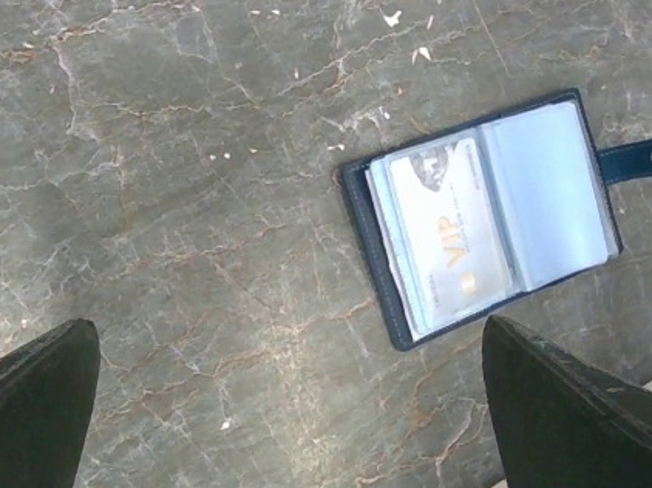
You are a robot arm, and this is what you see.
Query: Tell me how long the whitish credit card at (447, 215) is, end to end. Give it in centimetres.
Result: 9.3 centimetres or so.
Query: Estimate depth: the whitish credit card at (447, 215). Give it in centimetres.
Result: 35.4 centimetres, roughly.
